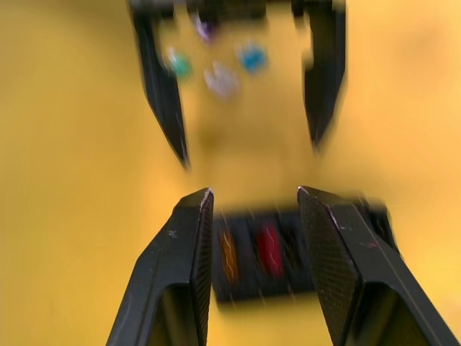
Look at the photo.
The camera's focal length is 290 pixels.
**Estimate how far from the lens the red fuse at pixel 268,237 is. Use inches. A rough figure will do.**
6 in

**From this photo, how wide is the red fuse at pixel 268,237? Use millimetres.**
10 mm

